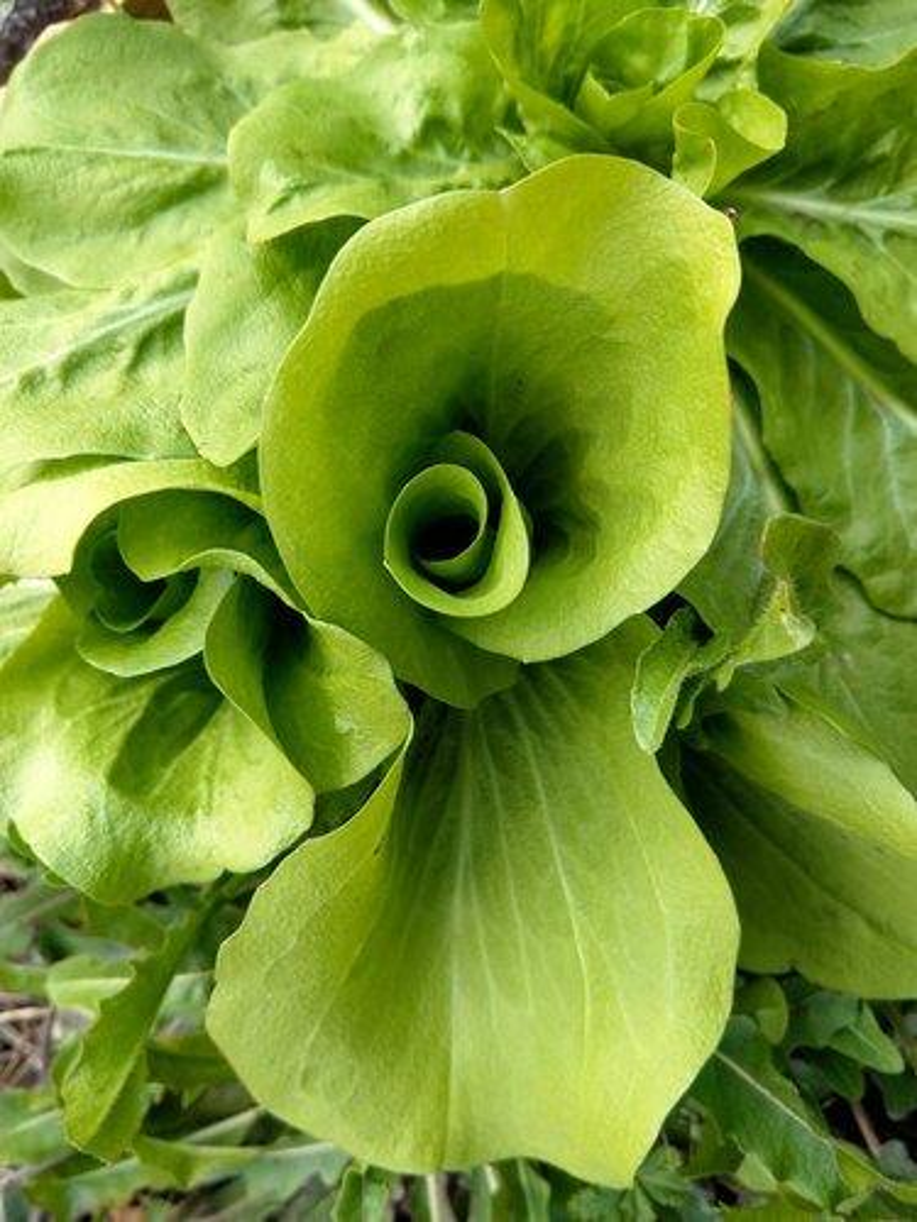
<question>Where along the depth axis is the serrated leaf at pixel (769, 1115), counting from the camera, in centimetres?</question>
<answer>47.2 centimetres.</answer>
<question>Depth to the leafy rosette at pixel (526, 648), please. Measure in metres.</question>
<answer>Somewhere near 0.410 metres.</answer>
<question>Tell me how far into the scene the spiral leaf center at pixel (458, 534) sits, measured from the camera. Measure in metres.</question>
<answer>I'd say 0.436 metres.</answer>
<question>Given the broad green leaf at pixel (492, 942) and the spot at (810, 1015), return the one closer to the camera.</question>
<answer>Looks like the broad green leaf at pixel (492, 942).</answer>
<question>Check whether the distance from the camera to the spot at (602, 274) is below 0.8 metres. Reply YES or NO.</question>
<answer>YES</answer>
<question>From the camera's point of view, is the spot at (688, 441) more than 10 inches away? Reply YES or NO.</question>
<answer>YES</answer>
